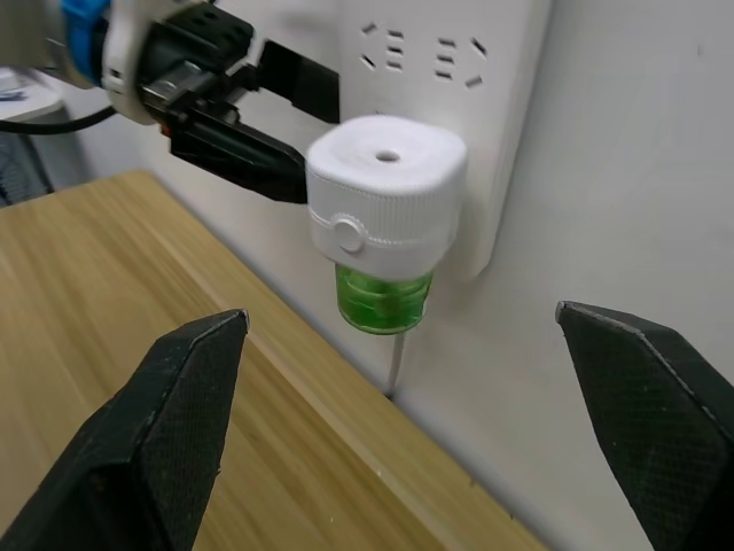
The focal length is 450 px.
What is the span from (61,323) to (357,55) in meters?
0.401

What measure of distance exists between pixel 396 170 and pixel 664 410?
0.333ft

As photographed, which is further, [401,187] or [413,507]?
[413,507]

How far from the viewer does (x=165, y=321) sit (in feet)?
1.407

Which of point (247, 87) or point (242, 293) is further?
point (242, 293)

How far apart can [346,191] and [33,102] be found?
98.8 cm

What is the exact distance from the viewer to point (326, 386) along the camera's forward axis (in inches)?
15.35

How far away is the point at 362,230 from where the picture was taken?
148 millimetres

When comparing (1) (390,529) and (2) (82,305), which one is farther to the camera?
(2) (82,305)

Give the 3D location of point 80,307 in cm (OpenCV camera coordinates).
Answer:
(-28.7, 3.4, 44.2)

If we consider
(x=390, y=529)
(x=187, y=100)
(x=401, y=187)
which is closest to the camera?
(x=401, y=187)

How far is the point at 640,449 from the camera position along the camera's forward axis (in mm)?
72

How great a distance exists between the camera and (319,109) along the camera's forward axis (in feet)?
0.763

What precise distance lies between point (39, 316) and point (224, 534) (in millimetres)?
291

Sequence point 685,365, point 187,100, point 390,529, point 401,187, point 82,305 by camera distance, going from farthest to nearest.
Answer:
point 82,305, point 390,529, point 187,100, point 401,187, point 685,365

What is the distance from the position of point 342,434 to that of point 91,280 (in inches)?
12.52

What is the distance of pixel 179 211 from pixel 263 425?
0.330m

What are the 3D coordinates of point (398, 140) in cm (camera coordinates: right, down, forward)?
(1.1, -4.7, 16.2)

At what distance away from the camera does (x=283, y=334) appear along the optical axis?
42.7cm

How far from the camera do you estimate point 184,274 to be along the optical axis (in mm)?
484

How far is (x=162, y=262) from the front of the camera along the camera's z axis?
496 millimetres

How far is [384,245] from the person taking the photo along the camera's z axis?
0.490ft

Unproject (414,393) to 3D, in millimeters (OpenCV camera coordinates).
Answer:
(39, 103, 385)
